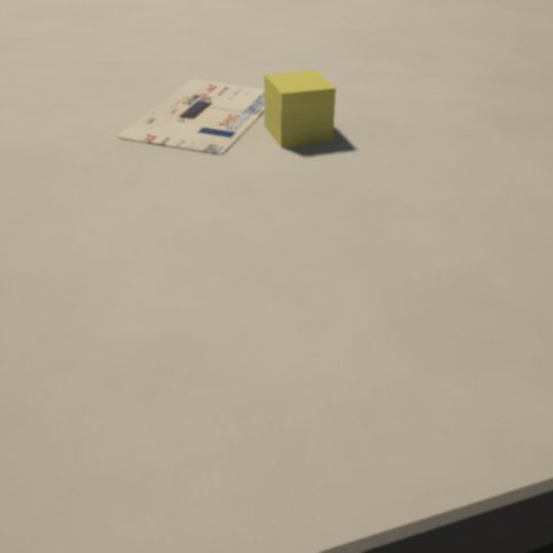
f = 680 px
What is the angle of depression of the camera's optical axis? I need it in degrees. 35
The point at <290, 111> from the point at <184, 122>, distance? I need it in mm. 60
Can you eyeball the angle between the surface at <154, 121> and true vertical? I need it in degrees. 90
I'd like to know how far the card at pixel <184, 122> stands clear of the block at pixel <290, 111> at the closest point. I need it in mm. 7
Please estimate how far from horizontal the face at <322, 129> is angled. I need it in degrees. 90
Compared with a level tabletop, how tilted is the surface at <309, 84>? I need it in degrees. 1
